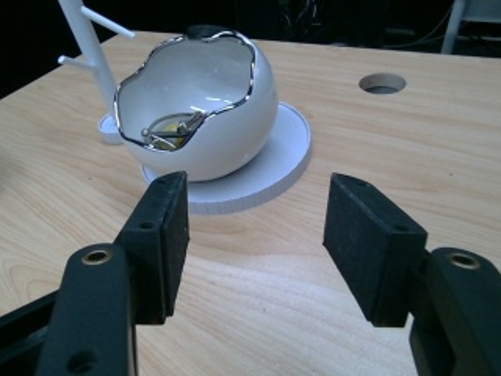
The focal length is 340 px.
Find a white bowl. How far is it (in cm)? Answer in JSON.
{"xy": [196, 102], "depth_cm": 34.1}
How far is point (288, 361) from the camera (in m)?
0.20
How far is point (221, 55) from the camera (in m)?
0.30
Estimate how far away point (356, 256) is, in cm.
8.5
